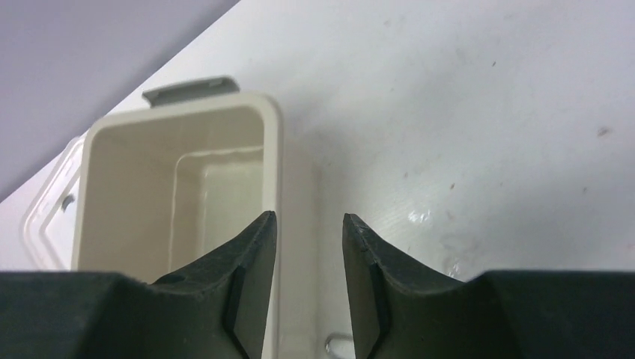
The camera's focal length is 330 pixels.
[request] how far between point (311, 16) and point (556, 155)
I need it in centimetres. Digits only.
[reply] 30.9
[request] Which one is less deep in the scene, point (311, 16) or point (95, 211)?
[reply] point (95, 211)
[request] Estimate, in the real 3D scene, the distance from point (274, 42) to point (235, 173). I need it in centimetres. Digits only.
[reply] 17.8
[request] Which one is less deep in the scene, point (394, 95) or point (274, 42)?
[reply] point (394, 95)
